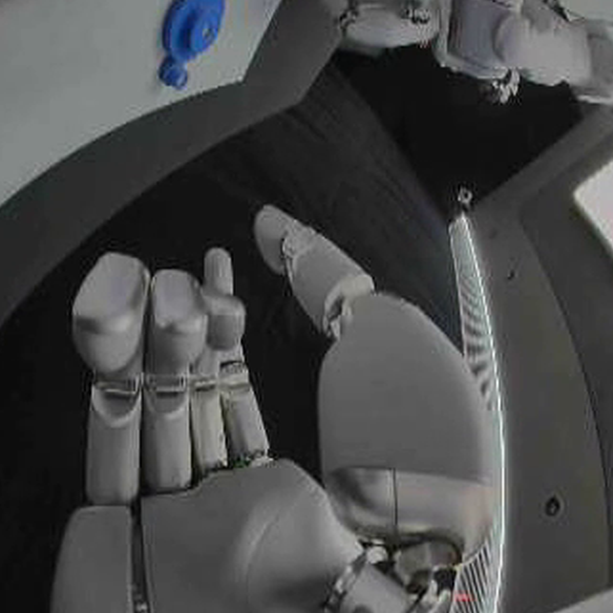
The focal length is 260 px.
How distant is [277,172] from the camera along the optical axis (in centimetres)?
91.4

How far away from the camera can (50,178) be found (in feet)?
0.436

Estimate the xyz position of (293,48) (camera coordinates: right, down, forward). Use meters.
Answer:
(-0.012, -0.381, 0.387)

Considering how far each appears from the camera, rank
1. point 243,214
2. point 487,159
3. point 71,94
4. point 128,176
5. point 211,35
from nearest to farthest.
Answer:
point 71,94 < point 211,35 < point 128,176 < point 243,214 < point 487,159

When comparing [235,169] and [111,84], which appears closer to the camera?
[111,84]

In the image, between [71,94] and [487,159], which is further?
[487,159]

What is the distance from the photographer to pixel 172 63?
0.163 m

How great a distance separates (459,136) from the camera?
2.209m

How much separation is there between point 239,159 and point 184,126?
0.552 m

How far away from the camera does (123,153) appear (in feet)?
0.685

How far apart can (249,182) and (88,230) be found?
24.70 inches

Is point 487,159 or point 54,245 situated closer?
point 54,245

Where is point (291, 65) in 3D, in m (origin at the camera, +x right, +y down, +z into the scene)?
(-0.019, -0.396, 0.443)

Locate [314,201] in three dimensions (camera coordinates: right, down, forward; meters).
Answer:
(0.035, -0.338, 1.006)

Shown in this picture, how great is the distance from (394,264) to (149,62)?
1.332m

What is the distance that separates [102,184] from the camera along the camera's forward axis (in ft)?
0.677

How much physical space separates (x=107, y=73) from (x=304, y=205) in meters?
0.863

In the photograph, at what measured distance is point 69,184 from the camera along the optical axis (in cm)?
15.9

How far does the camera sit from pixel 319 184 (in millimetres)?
1090

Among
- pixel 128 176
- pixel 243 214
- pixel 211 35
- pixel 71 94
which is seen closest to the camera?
pixel 71 94

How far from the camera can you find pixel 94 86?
0.116 meters

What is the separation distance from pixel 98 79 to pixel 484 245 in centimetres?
285.3

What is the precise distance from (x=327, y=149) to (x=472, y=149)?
6.590 ft
